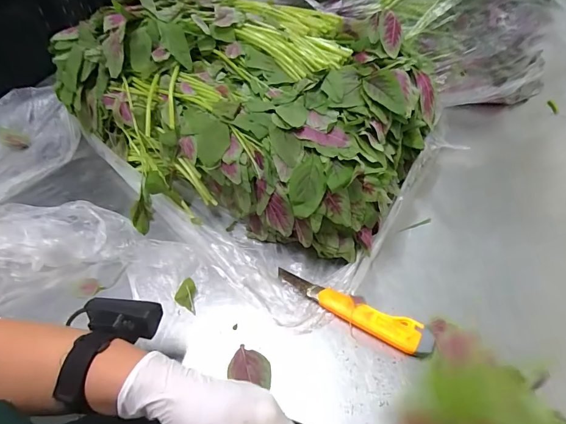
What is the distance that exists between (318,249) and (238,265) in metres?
0.11

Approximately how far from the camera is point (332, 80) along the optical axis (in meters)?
0.52

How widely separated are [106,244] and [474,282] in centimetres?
53.3

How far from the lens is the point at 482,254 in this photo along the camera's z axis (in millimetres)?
535

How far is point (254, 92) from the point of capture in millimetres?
538

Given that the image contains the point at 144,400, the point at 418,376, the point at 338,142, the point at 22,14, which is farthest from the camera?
the point at 22,14

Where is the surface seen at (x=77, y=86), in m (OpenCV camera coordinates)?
(-0.327, -0.200, 0.587)

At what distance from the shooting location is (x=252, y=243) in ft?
1.76

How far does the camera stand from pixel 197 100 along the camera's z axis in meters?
0.52

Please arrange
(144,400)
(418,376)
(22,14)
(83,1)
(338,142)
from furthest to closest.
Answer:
(83,1)
(22,14)
(338,142)
(418,376)
(144,400)

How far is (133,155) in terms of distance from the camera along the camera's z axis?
0.60 meters

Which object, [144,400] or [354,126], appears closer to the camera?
[144,400]

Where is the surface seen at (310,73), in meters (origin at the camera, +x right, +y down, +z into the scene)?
(0.042, -0.210, 0.552)

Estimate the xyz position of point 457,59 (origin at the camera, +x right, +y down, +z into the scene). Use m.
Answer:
(0.349, -0.306, 0.722)

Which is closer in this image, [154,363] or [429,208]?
[154,363]

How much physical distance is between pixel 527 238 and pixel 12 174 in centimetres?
84.7

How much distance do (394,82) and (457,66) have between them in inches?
12.10

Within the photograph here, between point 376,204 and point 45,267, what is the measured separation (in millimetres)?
457

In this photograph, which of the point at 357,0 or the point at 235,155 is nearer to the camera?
the point at 235,155

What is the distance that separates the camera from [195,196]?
1.987 feet

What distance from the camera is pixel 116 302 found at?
37.9cm

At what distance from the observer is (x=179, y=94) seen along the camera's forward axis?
0.53 metres

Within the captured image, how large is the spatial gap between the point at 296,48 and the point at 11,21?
1.776ft
